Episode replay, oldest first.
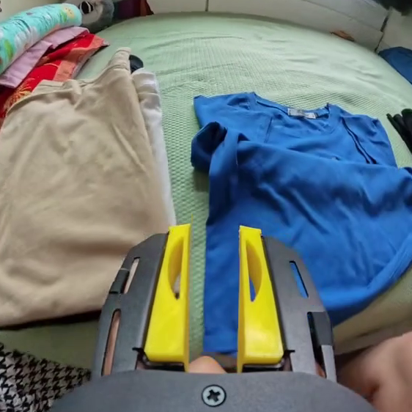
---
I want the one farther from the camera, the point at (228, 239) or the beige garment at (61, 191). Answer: point at (228, 239)
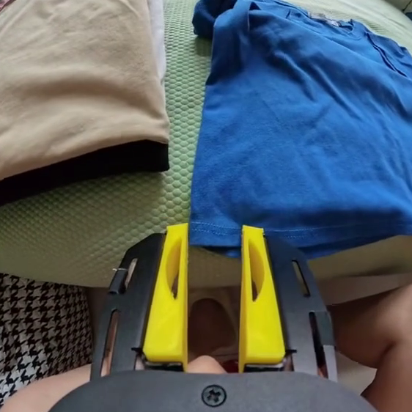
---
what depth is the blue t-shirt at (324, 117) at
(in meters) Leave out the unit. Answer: 0.198
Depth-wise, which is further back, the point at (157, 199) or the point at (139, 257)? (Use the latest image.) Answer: point at (157, 199)
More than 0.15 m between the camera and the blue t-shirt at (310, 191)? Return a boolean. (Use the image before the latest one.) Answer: true
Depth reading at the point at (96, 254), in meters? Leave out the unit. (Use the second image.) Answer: 0.186
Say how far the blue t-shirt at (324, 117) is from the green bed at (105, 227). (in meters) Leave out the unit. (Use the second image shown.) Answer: 0.257
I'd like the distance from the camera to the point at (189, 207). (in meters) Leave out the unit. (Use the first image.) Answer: 0.300
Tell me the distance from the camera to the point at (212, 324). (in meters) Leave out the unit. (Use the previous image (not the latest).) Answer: 0.230
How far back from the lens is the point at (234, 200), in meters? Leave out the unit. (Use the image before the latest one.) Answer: 0.298
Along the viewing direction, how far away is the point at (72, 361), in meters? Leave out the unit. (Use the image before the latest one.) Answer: 0.222
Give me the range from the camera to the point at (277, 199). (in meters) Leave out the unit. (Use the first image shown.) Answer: 0.298
